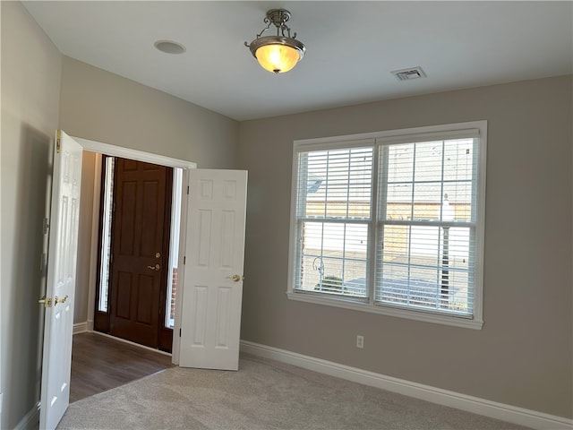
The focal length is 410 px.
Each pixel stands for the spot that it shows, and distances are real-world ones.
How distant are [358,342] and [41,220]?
9.39 ft

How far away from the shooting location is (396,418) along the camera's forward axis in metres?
3.13

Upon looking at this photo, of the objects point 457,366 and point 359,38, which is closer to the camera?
point 359,38

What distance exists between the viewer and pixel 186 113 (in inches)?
160

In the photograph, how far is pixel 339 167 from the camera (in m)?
4.09

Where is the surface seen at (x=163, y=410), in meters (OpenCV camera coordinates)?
(-0.94, 1.49, 3.10)

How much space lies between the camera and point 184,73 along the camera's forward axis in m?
3.30

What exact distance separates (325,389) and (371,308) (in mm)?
830

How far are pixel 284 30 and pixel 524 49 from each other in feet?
5.20

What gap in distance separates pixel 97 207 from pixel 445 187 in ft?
13.8

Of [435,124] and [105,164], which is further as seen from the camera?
[105,164]

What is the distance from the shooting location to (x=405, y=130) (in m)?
3.69

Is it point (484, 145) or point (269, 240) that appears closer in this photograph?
point (484, 145)

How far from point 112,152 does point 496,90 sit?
321cm

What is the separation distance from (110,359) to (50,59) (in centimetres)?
292

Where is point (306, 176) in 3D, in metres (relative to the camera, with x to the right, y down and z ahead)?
(0.21, -0.40, 4.29)

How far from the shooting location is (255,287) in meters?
4.58

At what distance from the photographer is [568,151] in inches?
119

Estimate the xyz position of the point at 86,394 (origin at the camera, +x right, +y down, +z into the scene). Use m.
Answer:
(-1.64, 1.47, 3.32)

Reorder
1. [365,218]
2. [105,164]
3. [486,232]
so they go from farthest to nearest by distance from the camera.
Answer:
[105,164], [365,218], [486,232]

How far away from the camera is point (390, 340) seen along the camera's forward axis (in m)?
3.71

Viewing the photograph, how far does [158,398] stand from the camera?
330 cm

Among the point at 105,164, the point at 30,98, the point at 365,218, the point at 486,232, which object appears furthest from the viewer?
the point at 105,164
